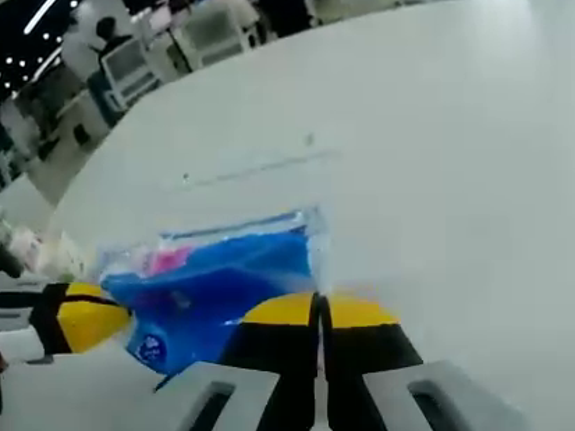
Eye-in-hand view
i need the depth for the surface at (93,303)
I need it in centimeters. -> 14.8 centimeters.
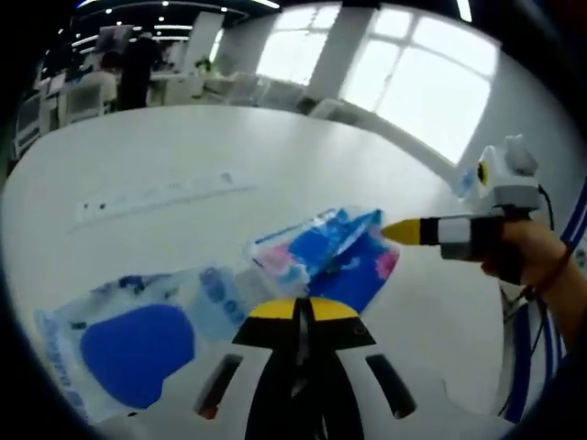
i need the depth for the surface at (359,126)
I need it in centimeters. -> 219.6 centimeters.
